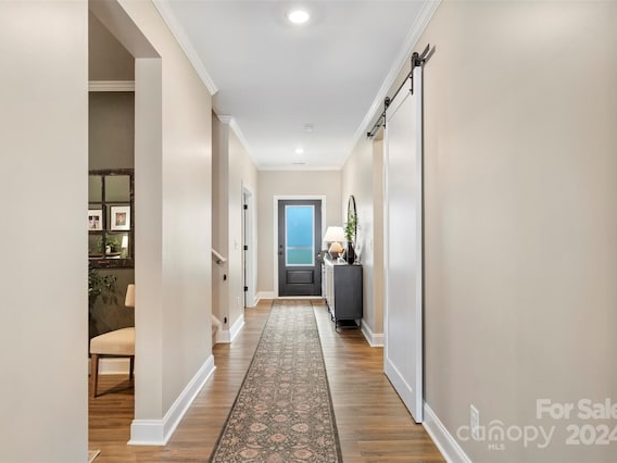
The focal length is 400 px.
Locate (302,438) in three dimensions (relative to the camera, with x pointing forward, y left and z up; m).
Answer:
(2.41, 0.04, -1.23)

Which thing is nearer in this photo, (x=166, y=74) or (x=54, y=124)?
(x=54, y=124)

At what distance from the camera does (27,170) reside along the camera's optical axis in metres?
1.22

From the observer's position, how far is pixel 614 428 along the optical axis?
1072mm

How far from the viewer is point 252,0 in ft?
7.59

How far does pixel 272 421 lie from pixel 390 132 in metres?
2.36

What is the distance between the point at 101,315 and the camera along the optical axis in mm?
3596

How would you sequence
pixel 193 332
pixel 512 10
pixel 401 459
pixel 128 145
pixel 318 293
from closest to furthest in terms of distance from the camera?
pixel 512 10 < pixel 401 459 < pixel 193 332 < pixel 128 145 < pixel 318 293

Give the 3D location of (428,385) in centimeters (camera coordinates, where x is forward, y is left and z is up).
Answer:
(253, -75, -96)

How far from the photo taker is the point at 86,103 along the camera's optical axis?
1552 millimetres

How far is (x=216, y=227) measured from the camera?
4683mm

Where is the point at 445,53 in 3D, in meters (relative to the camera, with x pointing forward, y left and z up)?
(2.20, -0.74, 0.96)

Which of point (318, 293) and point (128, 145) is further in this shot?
point (318, 293)

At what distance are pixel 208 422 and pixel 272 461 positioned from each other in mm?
649

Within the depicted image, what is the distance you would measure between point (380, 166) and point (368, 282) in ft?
4.42

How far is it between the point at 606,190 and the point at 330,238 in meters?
5.18

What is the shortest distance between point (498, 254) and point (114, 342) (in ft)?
8.69

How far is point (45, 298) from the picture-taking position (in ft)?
4.29

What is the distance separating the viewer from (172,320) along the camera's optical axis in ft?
8.45

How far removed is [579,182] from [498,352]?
0.79 m

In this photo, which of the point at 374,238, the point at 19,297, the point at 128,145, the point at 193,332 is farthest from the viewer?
the point at 374,238

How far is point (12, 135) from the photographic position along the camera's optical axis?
1151mm

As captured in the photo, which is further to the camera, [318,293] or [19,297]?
[318,293]
